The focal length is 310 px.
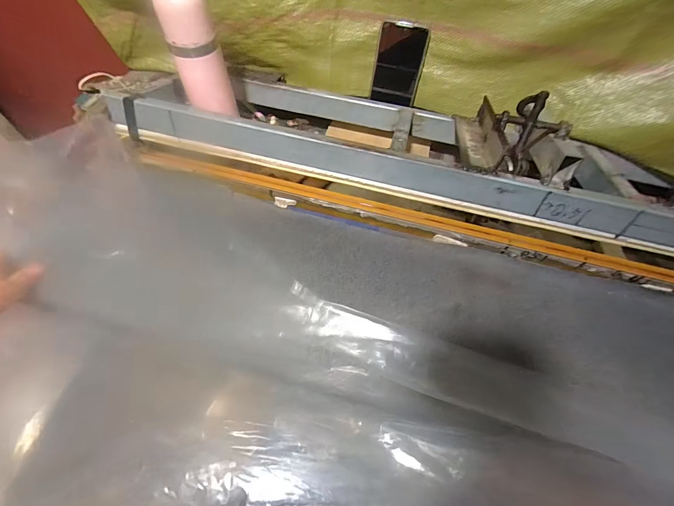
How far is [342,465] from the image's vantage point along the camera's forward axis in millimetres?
475

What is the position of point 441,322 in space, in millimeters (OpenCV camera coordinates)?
(140, 93, 409)

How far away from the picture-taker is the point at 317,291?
1.373 ft

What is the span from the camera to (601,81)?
0.436 meters

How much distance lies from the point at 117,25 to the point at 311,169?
16.95 inches

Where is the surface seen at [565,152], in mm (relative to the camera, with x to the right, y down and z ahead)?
(250, -110, 335)

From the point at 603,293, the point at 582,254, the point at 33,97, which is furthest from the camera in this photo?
the point at 33,97

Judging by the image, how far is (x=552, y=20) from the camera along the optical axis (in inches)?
16.19

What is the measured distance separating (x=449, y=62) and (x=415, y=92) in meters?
0.067

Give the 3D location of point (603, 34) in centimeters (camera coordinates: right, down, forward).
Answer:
(35.0, -28.7, 40.2)

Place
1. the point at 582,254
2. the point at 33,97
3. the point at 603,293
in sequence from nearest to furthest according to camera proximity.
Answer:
1. the point at 582,254
2. the point at 603,293
3. the point at 33,97

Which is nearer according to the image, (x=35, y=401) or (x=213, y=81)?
(x=213, y=81)

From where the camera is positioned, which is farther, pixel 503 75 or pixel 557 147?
pixel 503 75

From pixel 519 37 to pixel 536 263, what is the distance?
0.325 m

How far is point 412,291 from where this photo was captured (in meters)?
0.434

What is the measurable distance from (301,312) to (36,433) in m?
0.482

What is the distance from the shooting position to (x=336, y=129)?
587mm

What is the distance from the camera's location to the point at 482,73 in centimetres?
48.9

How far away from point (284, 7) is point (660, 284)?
664 mm

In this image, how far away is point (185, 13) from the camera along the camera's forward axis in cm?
36.0

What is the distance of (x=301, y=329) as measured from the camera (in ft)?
1.240
